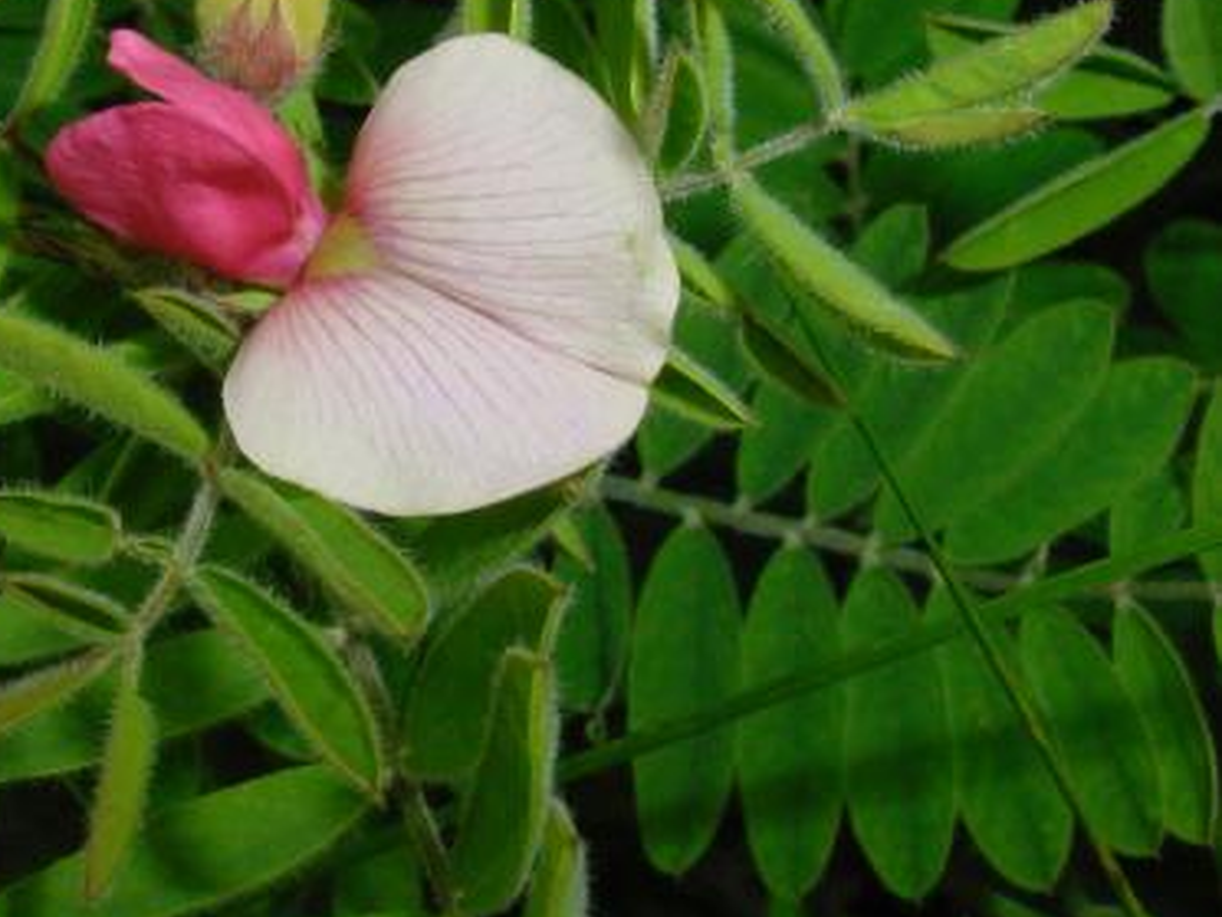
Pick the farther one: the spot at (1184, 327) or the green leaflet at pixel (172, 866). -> The spot at (1184, 327).
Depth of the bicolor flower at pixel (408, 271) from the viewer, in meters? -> 0.160 m.
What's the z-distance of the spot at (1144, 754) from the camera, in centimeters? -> 19.9 cm.
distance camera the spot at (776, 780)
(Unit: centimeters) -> 20.0 cm.
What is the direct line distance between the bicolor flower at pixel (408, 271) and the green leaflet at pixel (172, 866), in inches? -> 1.5 in.
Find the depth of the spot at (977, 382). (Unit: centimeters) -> 20.5 cm.
